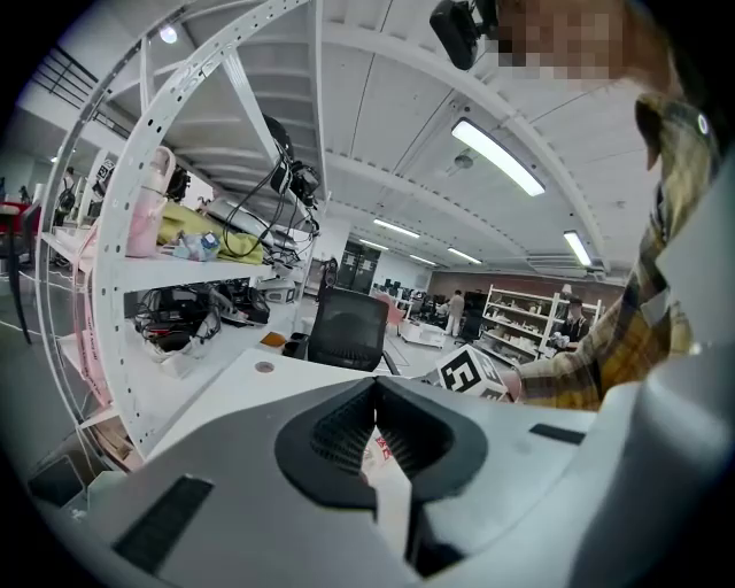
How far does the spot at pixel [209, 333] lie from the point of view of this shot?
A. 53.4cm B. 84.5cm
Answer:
A
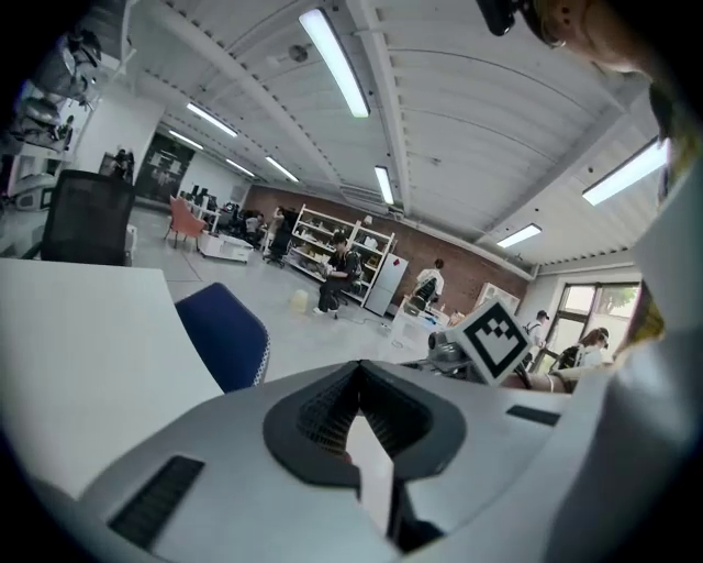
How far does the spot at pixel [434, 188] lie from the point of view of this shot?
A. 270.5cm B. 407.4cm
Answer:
A
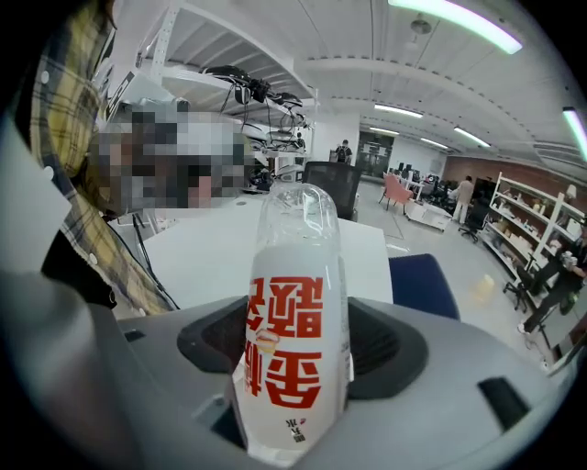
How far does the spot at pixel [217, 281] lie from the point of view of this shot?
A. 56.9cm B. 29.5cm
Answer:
B
